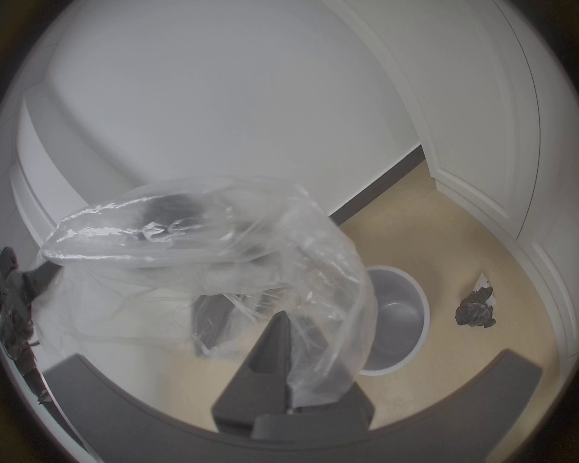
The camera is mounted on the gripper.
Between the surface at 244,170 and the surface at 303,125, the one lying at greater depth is the surface at 244,170.
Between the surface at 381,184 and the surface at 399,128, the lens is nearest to the surface at 399,128.
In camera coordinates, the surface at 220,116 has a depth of 50.2cm.
